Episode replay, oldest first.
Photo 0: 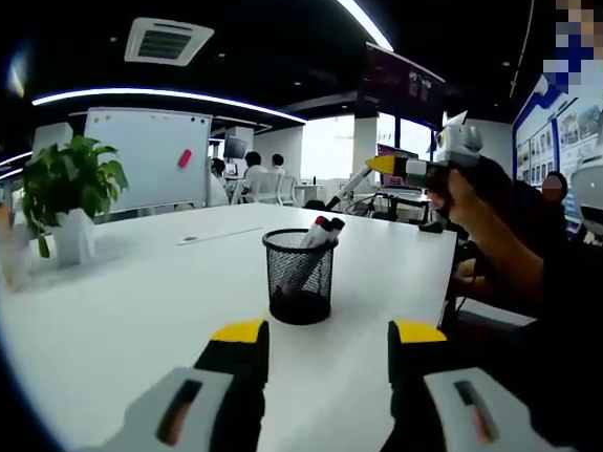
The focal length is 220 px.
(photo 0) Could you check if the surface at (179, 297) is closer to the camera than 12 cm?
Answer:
No.
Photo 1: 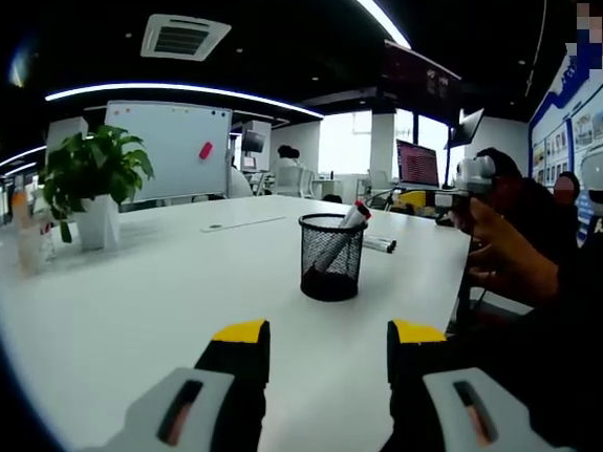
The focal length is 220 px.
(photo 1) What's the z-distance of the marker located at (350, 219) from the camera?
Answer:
About 26.3 cm.
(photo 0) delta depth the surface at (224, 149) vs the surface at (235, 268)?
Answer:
I'd say 298.7 cm.
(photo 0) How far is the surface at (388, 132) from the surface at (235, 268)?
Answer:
Around 497.3 cm.
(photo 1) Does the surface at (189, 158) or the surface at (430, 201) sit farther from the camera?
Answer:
The surface at (189, 158) is further away.
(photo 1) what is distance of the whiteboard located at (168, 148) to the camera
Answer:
112.3 cm.
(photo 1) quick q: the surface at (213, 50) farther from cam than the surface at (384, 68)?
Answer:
Yes.
